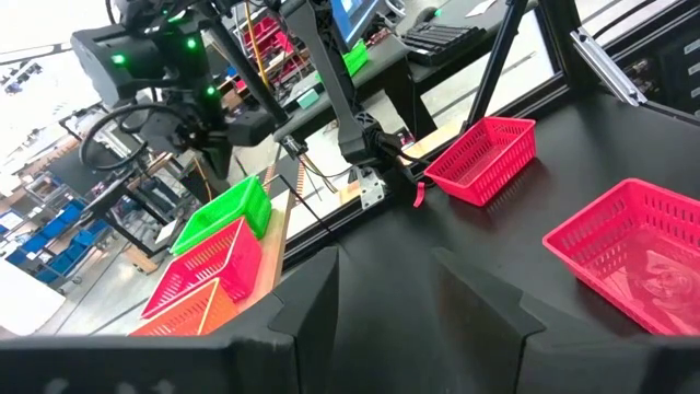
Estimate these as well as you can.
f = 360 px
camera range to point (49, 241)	4.45 metres
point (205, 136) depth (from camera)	0.46 metres
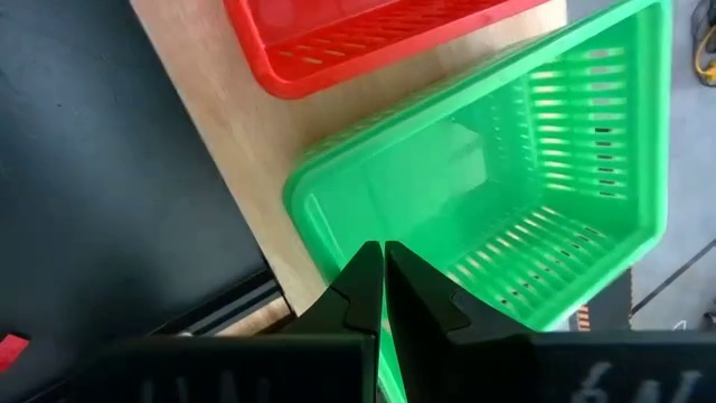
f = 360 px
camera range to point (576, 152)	0.19 metres
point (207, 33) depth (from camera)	0.13 metres
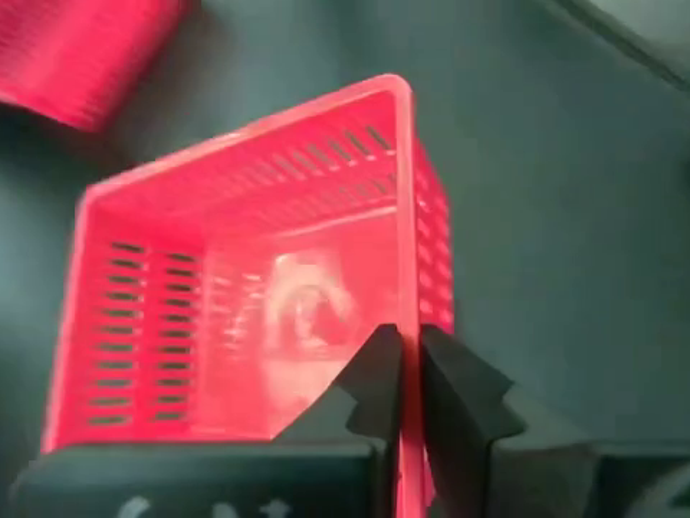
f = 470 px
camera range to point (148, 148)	0.30 metres
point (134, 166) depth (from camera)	0.30 metres
